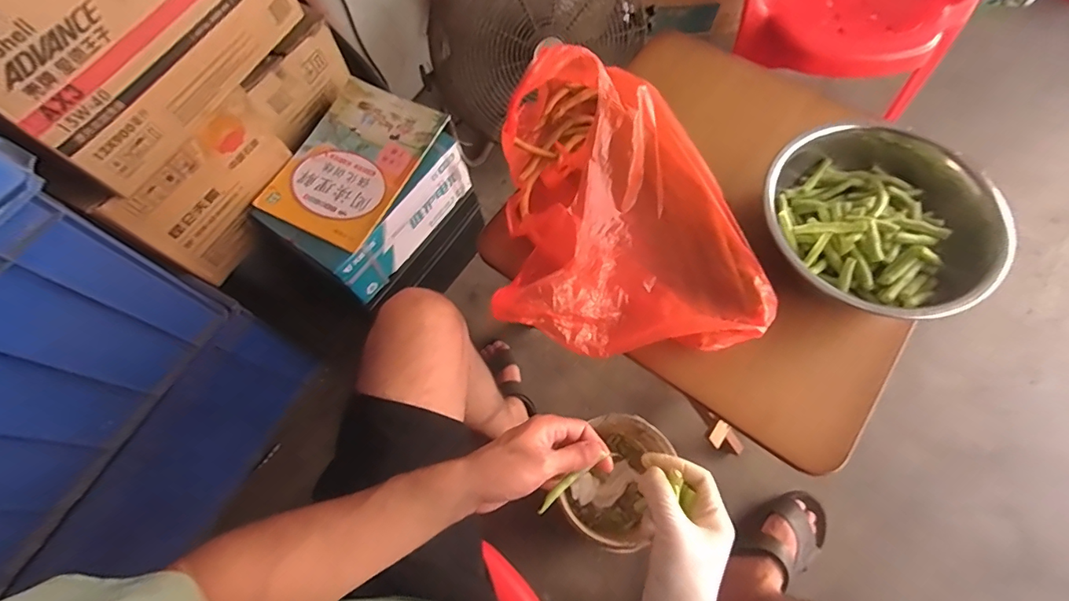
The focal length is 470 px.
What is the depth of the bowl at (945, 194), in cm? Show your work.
Edges: (764, 220), (1014, 220)
Physical span ≈ 27.3 cm
Span in pixels = 1014 − 764 = 250 px
Depth = focal length × physical span ÷ span in pixels = 470 × 27.3 ÷ 250 = 51.3 cm
